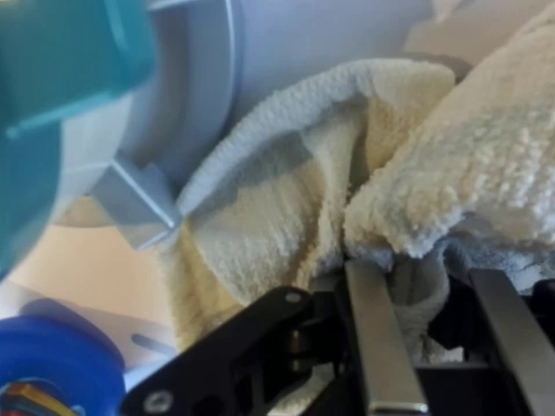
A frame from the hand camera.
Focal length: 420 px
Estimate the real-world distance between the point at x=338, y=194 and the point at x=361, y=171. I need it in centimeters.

About 1.2 cm.

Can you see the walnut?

No.

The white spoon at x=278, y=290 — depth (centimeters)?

No white spoon visible.

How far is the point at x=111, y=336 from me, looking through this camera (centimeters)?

About 20.9 cm.

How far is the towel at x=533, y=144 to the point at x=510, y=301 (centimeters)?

About 4.0 cm.

